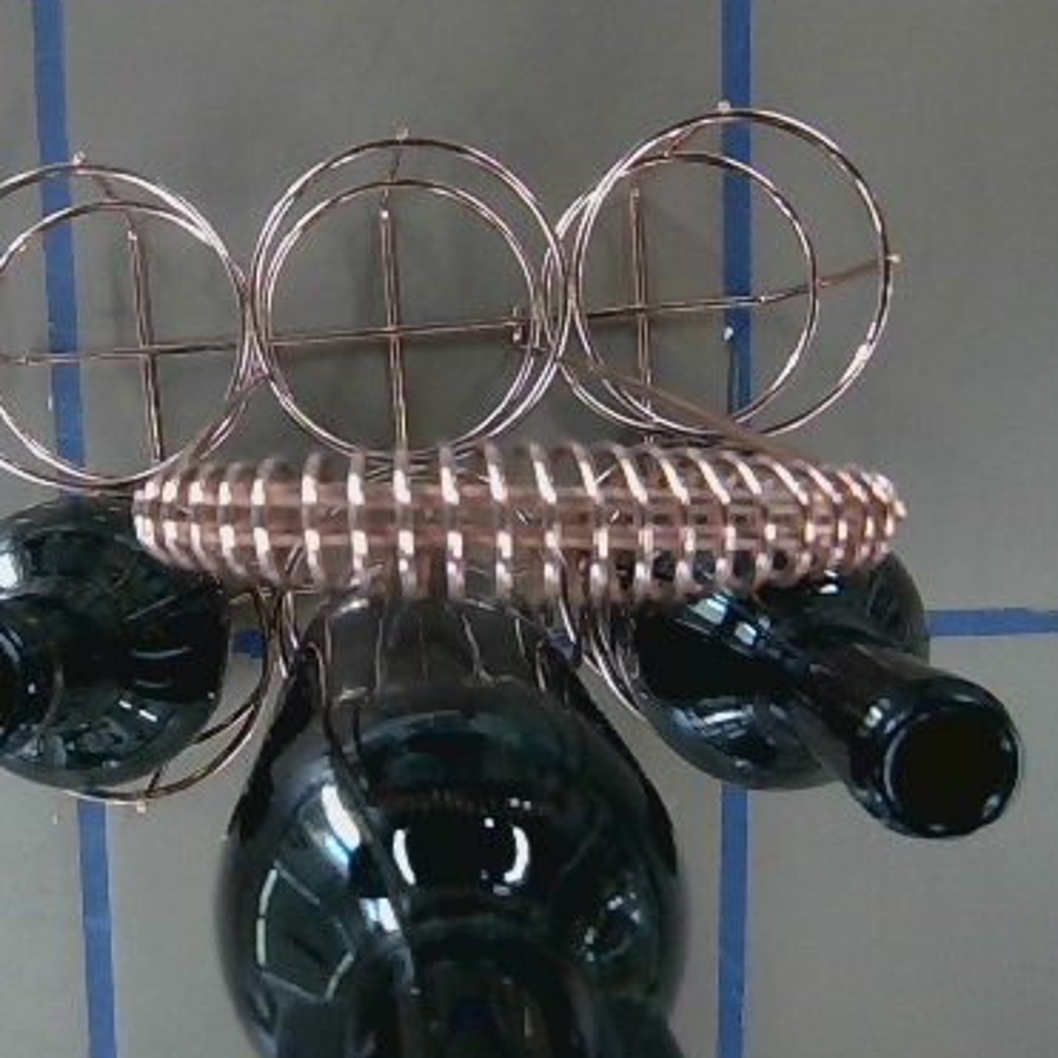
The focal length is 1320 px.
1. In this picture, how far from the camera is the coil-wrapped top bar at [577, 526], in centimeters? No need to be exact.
15 cm
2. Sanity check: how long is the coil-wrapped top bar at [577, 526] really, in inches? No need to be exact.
4 in
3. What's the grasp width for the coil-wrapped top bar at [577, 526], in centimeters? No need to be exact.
2 cm
